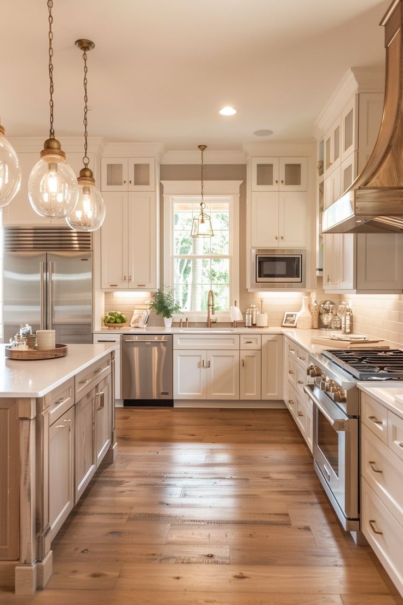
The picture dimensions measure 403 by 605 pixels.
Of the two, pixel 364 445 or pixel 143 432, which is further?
pixel 143 432

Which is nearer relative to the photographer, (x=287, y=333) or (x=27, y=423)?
(x=27, y=423)

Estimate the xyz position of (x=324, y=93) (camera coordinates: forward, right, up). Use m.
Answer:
(3.87, 1.06, 1.79)

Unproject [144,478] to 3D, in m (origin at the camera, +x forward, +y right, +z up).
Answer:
(3.22, -0.41, -1.26)

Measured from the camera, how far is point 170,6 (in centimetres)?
265

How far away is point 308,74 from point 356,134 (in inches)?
23.7

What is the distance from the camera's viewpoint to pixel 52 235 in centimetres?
504

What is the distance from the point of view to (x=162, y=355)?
5.09 metres

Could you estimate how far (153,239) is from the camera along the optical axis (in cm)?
527

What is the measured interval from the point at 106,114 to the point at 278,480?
3.56m

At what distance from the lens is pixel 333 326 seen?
4.79 m

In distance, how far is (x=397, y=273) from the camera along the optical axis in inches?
133

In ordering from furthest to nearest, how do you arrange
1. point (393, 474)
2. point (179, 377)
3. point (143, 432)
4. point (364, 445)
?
point (179, 377) > point (143, 432) > point (364, 445) > point (393, 474)

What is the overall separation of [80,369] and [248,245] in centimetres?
322

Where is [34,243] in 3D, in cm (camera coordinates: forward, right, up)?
(505, -187, 66)

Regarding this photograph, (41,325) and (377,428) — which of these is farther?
(41,325)

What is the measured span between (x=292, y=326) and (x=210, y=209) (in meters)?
1.79

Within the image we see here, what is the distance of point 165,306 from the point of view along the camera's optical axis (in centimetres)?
534

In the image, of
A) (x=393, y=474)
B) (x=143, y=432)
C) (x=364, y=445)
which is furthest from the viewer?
(x=143, y=432)

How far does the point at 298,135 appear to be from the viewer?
4906 mm

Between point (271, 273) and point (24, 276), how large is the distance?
2.80 m

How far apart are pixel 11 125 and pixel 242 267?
119 inches

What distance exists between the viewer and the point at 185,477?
3250 millimetres
